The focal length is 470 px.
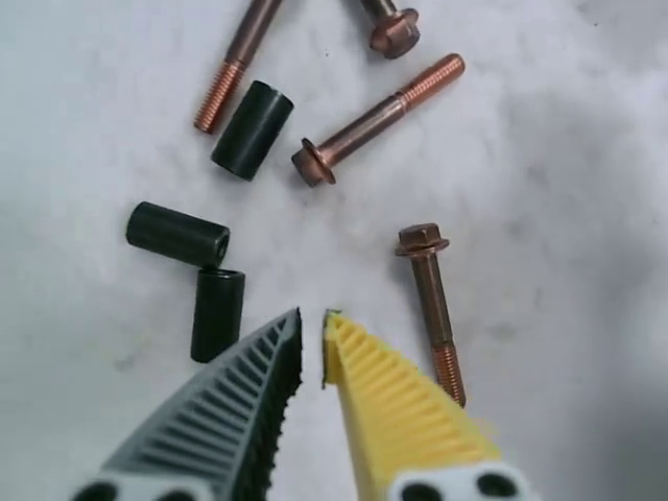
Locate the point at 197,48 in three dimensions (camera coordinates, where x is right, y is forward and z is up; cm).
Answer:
(-5.5, 18.8, 8.0)

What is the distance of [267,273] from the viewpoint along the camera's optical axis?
7.51 inches

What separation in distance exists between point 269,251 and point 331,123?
57mm

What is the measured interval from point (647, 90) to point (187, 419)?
8.01 inches

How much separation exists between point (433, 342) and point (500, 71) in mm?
110

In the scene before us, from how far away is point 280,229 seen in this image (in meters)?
0.190

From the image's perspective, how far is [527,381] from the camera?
0.191 meters

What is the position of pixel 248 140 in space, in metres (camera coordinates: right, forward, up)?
(-0.032, 0.173, 0.041)

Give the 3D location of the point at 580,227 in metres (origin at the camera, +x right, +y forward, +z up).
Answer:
(0.097, 0.188, 0.009)

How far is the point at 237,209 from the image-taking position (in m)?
0.190

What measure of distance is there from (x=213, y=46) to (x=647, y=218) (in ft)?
0.609

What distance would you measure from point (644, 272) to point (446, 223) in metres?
0.081

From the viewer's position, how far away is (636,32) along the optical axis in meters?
0.185

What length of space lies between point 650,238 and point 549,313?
50 mm

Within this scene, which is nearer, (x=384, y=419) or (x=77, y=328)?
(x=384, y=419)

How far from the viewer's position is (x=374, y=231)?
0.621ft

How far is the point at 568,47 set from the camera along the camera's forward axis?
0.186 metres

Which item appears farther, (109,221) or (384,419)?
(109,221)

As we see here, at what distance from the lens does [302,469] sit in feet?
0.633

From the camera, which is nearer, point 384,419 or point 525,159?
point 384,419

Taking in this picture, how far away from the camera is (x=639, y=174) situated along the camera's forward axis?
0.187 metres
